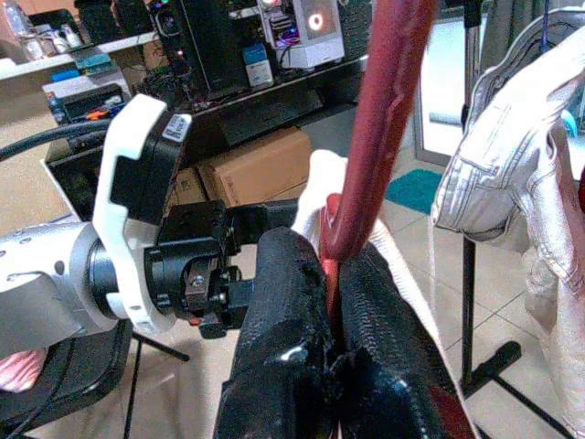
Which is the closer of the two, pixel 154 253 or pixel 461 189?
pixel 154 253

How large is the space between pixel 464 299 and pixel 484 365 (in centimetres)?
31.2

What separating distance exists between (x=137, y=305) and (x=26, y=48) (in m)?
1.706

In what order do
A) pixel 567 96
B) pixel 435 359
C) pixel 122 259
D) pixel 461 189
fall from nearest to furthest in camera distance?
1. pixel 435 359
2. pixel 122 259
3. pixel 567 96
4. pixel 461 189

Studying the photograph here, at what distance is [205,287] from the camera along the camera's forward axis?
0.571ft

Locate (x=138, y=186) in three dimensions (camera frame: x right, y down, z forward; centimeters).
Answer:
(-6.3, -1.3, 15.7)

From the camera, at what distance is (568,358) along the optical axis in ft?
1.538

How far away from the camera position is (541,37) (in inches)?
19.72

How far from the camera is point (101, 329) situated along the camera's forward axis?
20.6cm

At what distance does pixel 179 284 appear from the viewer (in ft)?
0.597

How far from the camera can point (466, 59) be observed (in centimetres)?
60.0

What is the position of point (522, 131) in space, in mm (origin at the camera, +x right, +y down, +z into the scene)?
(271, -99, 423)

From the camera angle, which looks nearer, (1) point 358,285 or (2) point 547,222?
(1) point 358,285

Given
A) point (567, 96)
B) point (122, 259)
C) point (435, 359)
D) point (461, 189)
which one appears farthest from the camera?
point (461, 189)

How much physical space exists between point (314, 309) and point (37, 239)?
0.608ft

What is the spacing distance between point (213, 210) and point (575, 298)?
45.3 cm

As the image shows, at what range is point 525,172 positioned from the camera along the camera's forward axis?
0.442 m

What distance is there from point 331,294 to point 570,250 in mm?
462

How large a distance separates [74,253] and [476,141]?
47.5 cm

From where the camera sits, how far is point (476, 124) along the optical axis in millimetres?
481

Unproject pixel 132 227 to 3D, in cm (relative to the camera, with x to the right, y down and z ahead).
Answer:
(-7.3, 0.5, 17.3)

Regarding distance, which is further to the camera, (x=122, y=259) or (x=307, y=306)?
(x=122, y=259)

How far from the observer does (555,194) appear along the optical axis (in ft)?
1.346
